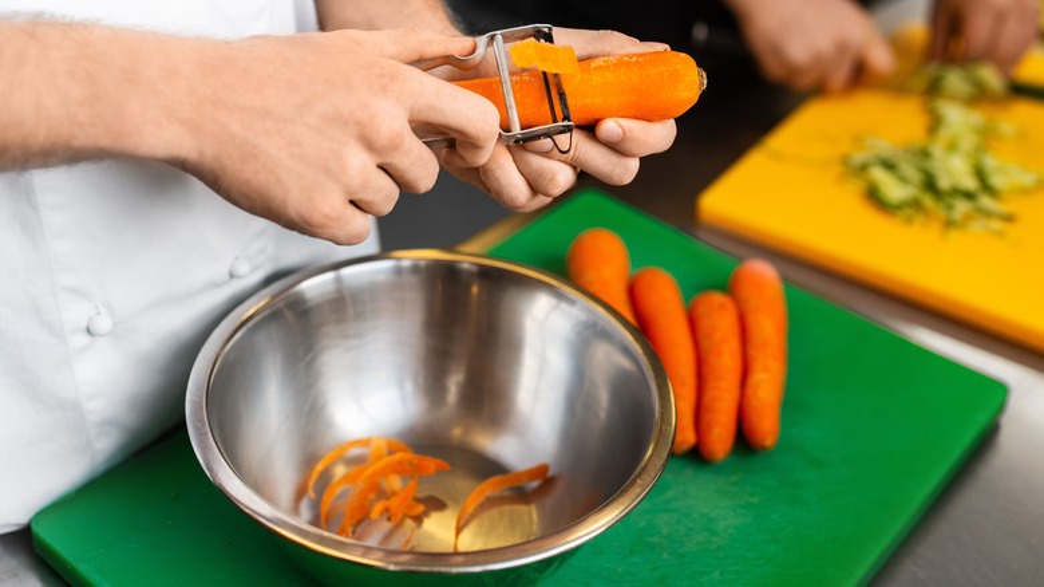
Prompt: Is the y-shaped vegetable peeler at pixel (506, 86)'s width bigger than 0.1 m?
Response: Nope.

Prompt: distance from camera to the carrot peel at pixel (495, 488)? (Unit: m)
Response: Depth: 0.885 m.

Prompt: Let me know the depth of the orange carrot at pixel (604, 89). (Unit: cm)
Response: 81.1 cm, roughly.

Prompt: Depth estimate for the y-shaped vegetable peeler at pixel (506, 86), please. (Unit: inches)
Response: 30.7 in.

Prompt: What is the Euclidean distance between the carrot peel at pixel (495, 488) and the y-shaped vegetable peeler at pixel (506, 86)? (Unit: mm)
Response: That's roughly 237 mm.

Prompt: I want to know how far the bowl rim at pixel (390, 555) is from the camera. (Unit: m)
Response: Looks like 0.725 m.

